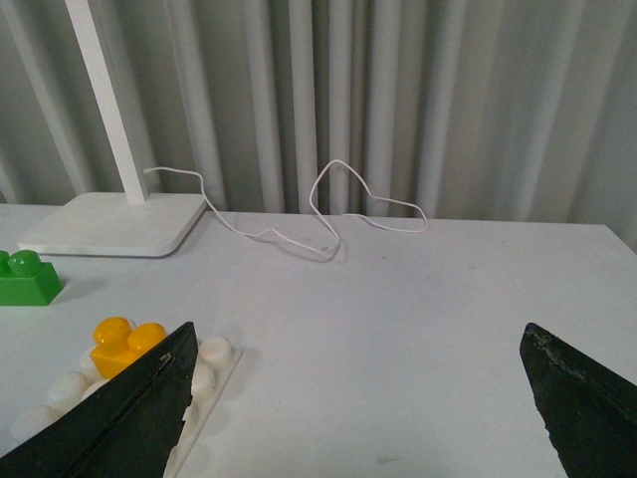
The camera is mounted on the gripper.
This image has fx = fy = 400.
distance from camera to the spot at 267,249: 50.6 cm
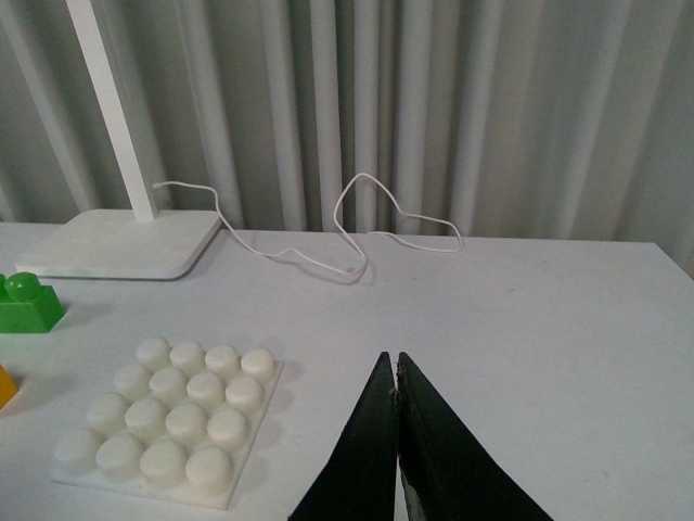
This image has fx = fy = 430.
distance from camera to the spot at 465,157: 54.1 cm
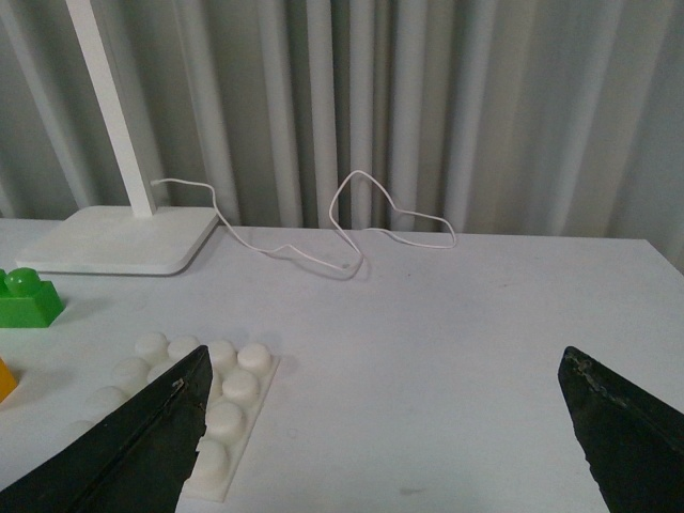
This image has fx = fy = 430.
distance from camera to the spot at 431,187: 58.4 cm
